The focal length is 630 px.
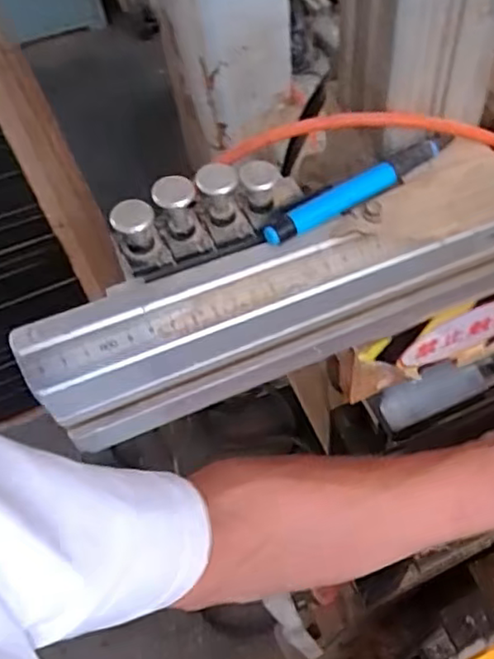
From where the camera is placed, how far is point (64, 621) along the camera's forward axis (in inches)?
11.50

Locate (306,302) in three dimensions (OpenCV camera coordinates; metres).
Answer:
(0.033, -0.013, 0.318)

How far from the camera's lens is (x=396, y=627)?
1286 mm

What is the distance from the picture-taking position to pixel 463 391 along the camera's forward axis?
0.556 meters

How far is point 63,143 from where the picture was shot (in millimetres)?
730

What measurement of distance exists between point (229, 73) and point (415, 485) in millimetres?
691

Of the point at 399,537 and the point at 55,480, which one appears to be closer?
the point at 55,480

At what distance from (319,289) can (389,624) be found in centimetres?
119.8

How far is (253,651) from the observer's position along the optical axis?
1.382 metres

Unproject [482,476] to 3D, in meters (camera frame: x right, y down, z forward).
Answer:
(0.169, 0.105, 0.423)

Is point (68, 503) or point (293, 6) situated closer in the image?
point (68, 503)

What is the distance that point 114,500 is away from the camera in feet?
1.050

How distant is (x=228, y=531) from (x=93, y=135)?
1.671 meters

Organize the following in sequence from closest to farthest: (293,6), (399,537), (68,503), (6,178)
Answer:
(68,503) < (399,537) < (6,178) < (293,6)

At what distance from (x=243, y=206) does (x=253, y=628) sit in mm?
1326

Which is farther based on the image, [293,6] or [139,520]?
[293,6]

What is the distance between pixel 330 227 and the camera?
0.319 m

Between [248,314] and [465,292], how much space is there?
0.155 meters

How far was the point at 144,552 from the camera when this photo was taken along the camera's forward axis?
317mm

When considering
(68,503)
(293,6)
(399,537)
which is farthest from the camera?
(293,6)

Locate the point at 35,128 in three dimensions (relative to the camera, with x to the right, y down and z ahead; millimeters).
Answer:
(-194, -193, 650)

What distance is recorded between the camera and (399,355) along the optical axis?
16.07 inches

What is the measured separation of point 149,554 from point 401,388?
298 millimetres
